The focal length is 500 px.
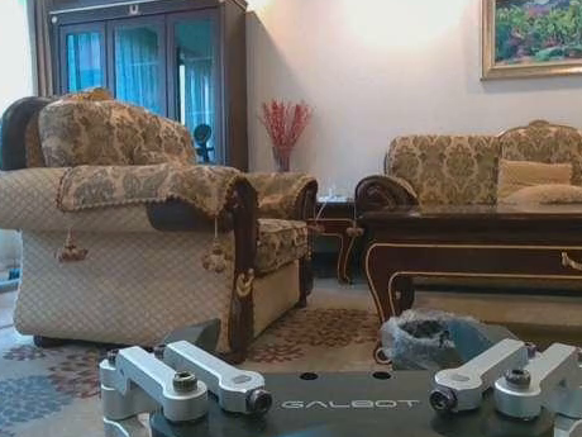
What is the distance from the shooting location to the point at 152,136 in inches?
88.59

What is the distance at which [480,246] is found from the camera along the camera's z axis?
5.067ft

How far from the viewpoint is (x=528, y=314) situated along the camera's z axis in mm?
2246

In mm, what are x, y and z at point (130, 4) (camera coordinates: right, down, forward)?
(-1195, -1598, 3734)

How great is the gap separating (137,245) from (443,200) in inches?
85.38

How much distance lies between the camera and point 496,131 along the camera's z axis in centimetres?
343.4

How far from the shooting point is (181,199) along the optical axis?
57.98 inches

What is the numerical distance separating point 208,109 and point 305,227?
1.838 m

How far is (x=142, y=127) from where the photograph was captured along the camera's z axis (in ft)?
7.179

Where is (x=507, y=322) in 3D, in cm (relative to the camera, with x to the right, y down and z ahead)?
(94.0, 45.0, 212.6)

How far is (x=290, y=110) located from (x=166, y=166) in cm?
238.6

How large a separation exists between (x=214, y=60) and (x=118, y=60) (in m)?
0.824

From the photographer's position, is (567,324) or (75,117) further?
(567,324)

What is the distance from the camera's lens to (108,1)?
3.780m

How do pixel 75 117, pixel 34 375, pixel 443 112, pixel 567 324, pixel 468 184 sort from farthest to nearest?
pixel 443 112
pixel 468 184
pixel 567 324
pixel 75 117
pixel 34 375

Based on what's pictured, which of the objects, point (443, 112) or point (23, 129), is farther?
point (443, 112)

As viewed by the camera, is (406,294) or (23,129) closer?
(23,129)

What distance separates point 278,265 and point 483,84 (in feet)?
7.740

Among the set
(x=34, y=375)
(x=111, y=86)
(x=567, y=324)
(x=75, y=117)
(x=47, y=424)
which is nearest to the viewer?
(x=47, y=424)

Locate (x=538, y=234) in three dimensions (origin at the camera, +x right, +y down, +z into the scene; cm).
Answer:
(75.4, 5.0, 149.1)

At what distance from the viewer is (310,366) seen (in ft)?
5.440

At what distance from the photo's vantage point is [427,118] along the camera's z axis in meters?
3.566

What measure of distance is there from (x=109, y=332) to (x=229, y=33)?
8.488ft
